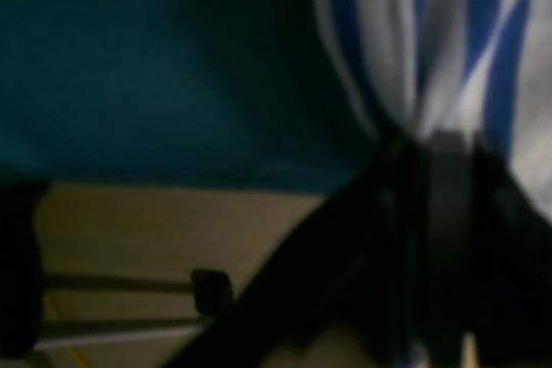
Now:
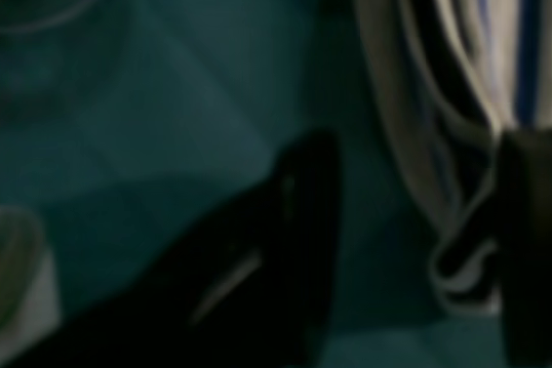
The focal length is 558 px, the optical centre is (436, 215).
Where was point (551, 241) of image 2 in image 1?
moved
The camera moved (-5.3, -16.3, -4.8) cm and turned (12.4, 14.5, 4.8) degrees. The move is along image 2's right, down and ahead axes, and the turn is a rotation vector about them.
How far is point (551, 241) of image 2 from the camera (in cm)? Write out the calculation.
Match in image 1: it moved, so can't triangulate
Depth ≈ 8.4 cm
